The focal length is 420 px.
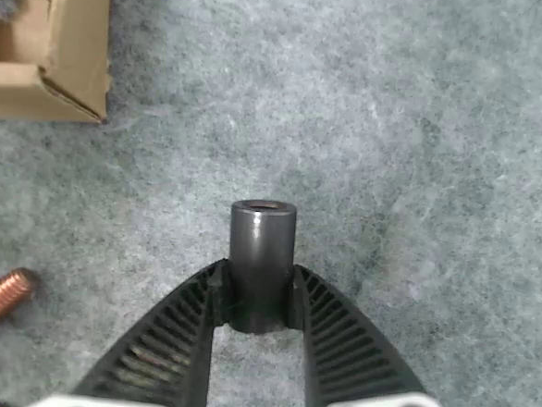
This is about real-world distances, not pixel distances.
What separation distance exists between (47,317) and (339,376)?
0.10 meters

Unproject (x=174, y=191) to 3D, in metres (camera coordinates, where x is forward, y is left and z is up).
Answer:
(0.142, 0.032, 0.004)

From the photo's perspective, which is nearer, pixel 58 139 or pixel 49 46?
pixel 49 46

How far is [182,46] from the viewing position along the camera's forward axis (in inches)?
5.72

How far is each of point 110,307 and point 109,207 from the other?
3.3cm

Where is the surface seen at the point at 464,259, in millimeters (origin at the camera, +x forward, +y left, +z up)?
(139, -66, -19)

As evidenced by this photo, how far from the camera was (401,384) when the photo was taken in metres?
0.08

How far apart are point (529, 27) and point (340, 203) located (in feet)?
0.30

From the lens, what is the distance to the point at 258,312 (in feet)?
0.38

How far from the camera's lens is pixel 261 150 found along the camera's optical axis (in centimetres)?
14.3

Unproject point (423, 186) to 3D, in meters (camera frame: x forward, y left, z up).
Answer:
(0.141, -0.052, 0.006)

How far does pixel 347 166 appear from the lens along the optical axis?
142 mm

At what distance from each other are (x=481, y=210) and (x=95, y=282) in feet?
0.43

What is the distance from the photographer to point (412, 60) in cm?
14.4

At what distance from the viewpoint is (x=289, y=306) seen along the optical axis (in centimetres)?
11.9

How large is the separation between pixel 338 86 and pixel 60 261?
0.11 m

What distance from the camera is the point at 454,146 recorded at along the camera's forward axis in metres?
0.14

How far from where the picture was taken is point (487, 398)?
13.6cm

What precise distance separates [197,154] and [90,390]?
0.278ft
